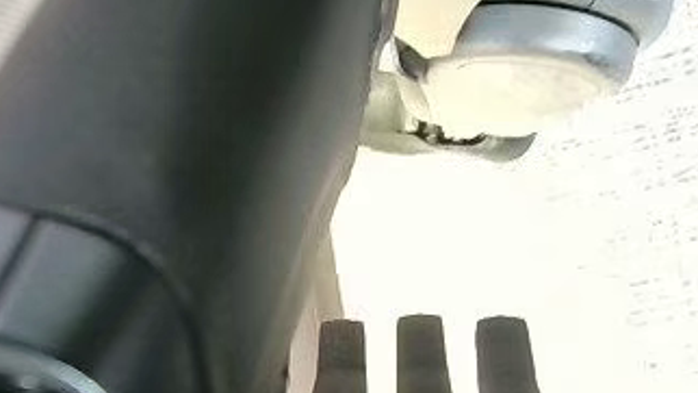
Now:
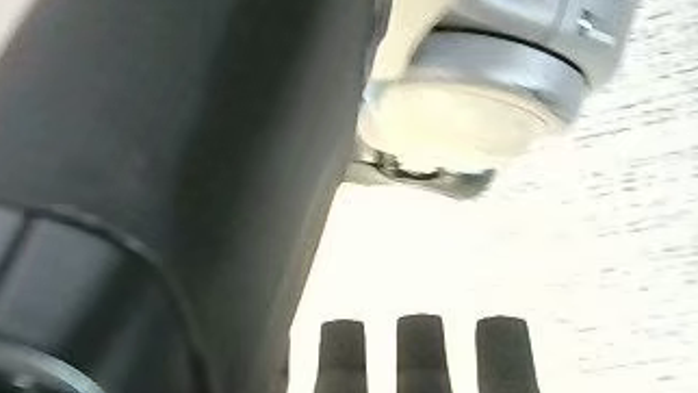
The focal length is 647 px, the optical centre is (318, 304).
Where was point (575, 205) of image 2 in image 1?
[618, 160]
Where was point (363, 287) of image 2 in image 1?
[406, 259]
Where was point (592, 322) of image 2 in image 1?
[642, 277]
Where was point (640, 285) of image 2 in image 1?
[689, 236]
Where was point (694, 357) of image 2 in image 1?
out of view
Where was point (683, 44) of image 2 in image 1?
out of view
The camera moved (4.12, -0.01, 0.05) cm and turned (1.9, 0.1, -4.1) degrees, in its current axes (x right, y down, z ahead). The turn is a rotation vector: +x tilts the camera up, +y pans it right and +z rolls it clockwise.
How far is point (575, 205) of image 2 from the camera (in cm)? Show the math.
Same point in image 1: (618, 160)
Lens distortion: small
Without the rotation = (618, 160) rotated by (-1.9, -0.1, 4.1) degrees = (623, 204)
Parallax in x = 623 − 575 = 48 px
Pixels from centre = 623 − 318 = 305 px
Depth = (focal length × move right − pixels from centre × move ahead) ÷ parallax = (647 × 4.12 − 305 × 0.05) ÷ 48 = (2665.64 − 15.25) ÷ 48 = 2650.39 ÷ 48 = 55.2 cm
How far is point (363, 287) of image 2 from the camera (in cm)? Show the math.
Same point in image 1: (406, 259)
Lens distortion: small
Without the rotation = (406, 259) rotated by (-1.9, -0.1, 4.1) degrees = (407, 287)
Parallax in x = 407 − 363 = 44 px
Pixels from centre = 407 − 318 = 89 px
Depth = (focal length × move right − pixels from centre × move ahead) ÷ parallax = (647 × 4.12 − 89 × 0.05) ÷ 44 = (2665.64 − 4.45) ÷ 44 = 2661.19 ÷ 44 = 60.5 cm
